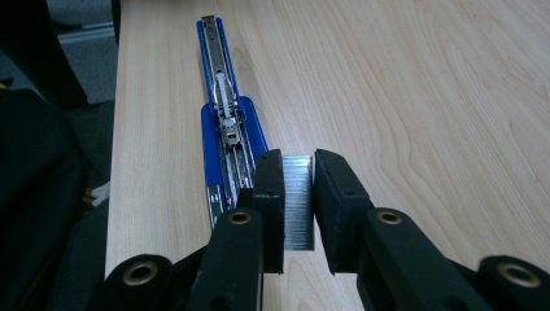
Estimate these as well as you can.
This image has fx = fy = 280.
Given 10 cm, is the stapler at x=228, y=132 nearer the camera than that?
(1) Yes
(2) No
2
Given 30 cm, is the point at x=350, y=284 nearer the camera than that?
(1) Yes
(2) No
1
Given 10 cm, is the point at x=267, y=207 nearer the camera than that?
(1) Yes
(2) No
1
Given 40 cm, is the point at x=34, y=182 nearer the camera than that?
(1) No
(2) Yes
2
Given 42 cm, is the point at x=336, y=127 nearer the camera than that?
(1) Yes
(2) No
1
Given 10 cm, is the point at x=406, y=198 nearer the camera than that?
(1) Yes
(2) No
2
